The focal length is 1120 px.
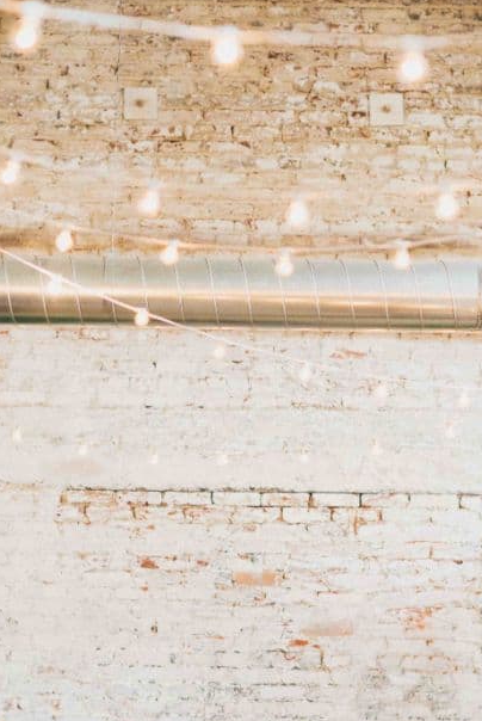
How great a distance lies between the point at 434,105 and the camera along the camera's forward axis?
18.9 feet

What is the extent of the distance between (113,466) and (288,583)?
3.35 ft

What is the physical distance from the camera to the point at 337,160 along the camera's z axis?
571 cm

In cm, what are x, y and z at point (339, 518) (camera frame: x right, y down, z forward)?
(48, 77, 540)

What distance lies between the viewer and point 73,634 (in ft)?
17.4

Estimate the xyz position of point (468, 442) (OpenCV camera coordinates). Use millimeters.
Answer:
(1117, 402, 5468)

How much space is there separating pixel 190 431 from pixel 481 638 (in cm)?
172

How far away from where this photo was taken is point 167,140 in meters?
5.74

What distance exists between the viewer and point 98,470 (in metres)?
5.45

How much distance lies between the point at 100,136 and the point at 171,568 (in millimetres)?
2209

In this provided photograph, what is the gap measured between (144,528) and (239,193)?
1738 millimetres

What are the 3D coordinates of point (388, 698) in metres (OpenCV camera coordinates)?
(0.70, 1.60, 5.22)

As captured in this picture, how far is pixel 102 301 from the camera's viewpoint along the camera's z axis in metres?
4.84

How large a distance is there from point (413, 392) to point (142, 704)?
200cm

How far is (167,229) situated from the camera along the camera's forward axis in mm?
5654

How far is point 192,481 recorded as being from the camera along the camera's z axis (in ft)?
17.8

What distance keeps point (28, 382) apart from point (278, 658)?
182 cm

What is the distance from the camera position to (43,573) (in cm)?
536
